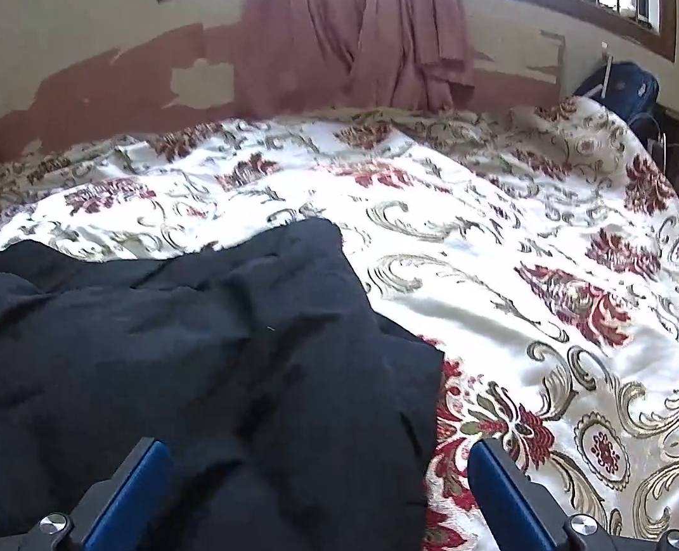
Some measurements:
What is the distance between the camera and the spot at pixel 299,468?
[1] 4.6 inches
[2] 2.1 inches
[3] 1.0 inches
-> 1
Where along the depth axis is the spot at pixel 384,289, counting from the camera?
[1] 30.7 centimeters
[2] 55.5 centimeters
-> 1
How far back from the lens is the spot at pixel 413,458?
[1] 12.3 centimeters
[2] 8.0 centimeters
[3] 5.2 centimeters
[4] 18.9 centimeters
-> 1
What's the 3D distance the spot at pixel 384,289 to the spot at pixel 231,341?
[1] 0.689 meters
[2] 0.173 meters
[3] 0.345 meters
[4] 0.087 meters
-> 2
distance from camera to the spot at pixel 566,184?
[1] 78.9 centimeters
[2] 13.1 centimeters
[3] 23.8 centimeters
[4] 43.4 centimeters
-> 1
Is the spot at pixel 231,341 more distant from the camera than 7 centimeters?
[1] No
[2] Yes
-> 2
